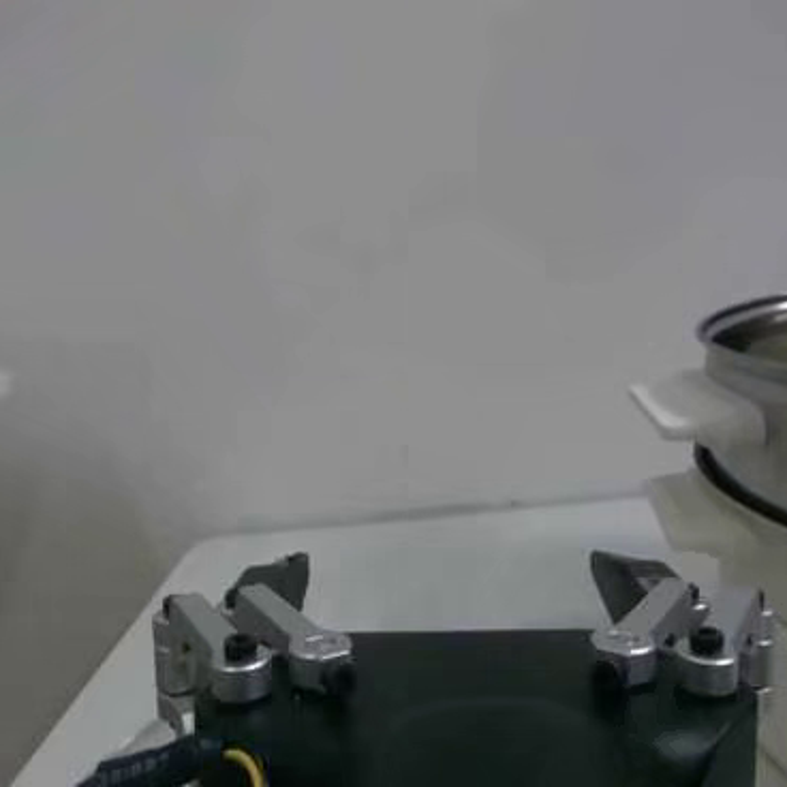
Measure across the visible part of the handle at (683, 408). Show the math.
Physical size ≈ 5.4 cm
Endpoints: (640, 408), (755, 408)
Size in pixels = 755 - 640 = 115 px
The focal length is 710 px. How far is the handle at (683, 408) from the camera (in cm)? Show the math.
Depth = focal length × physical size / size in pixels = 710 × 5.4 / 115 = 33.3 cm
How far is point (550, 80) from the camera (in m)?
0.619
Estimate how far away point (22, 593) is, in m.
0.776
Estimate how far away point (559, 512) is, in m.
0.701
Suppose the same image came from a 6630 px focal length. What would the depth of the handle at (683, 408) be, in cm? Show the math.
Depth = focal length × physical size / size in pixels = 6630 × 5.4 / 115 = 311.3 cm
